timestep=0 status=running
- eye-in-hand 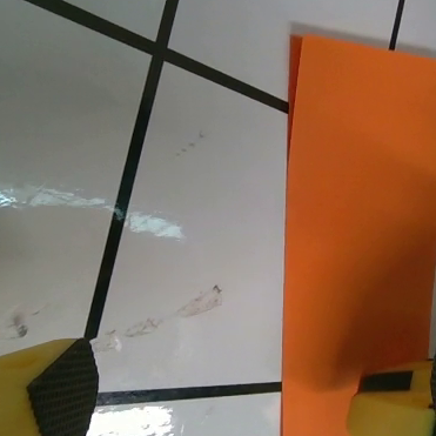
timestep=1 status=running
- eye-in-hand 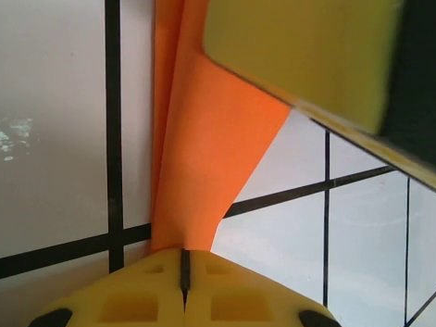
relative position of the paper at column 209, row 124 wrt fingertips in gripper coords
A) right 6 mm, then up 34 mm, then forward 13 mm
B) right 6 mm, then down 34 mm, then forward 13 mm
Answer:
A
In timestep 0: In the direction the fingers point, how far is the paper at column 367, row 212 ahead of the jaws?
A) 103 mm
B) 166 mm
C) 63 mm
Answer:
A
